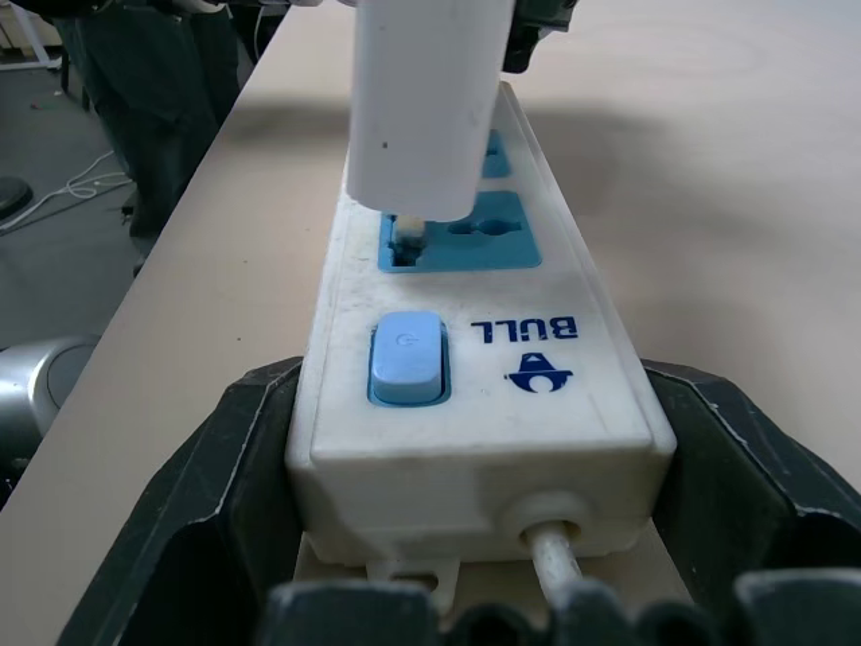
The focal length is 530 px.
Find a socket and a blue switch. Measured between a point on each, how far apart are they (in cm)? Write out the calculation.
Socket: at (456, 233), depth ≈ 11.0 cm
Blue switch: at (406, 357), depth ≈ 7.8 cm
Difference in the image plane ≈ 2.5 cm
Depth difference = 11.0 − 7.8 = 3.2 cm
Straight-line distance = √(difference in the image plane² + depth difference²) = √(2.5² + 3.2²) = 4.1 cm
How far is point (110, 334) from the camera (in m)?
0.145
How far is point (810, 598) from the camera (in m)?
0.048
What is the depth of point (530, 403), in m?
0.075
